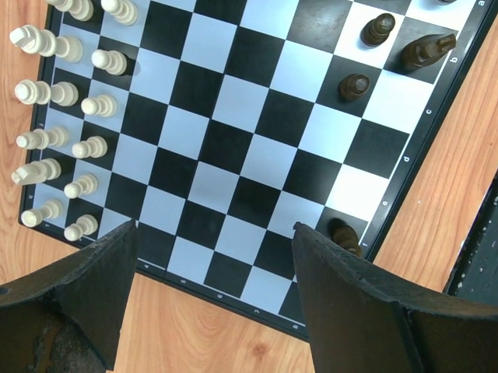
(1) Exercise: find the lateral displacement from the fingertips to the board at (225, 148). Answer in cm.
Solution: Right 0.6 centimetres
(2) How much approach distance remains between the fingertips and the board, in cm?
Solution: Roughly 9.4 centimetres
